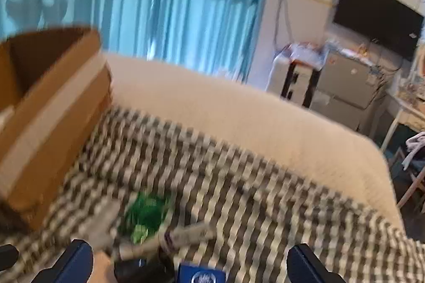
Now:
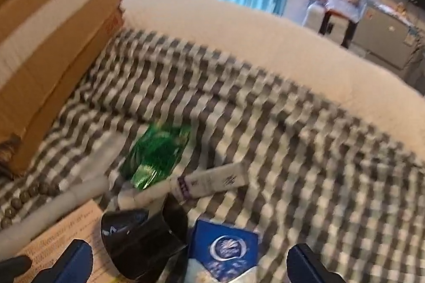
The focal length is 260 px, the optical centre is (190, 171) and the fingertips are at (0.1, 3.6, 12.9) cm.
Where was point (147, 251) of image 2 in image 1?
out of view
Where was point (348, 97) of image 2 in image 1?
[296, 160]
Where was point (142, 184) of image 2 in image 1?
[138, 241]
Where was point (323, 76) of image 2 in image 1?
[276, 144]
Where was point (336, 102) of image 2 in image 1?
[284, 166]
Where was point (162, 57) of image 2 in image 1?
[146, 137]
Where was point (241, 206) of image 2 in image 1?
[211, 252]
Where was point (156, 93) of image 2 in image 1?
[142, 168]
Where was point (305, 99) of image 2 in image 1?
[259, 167]
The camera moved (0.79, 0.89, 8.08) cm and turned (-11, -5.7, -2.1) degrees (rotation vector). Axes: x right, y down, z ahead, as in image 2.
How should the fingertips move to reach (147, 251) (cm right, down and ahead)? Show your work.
In image 1: out of view, so can't triangulate
Depth by eye ~ 15.1 cm
Right of the camera ~ -2.6 cm
Down from the camera ~ 4.9 cm
Offset = (right, down, depth) - fingertips = (-2.6, 4.9, 15.1) - (0.1, 3.6, 12.9) = (-2.7, 1.3, 2.2) cm
Would the fingertips close on that exact spot? no
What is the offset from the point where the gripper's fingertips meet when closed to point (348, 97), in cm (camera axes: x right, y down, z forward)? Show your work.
In image 1: (296, 160)
Lens distortion: too large to triangulate
Depth by eye ~ 24.5 cm
Right of the camera ~ 17.8 cm
Down from the camera ~ -8.3 cm
Offset = (right, down, depth) - fingertips = (17.8, -8.3, 24.5) - (0.1, 3.6, 12.9) = (17.7, -11.9, 11.6) cm
Would the fingertips close on that exact spot? no
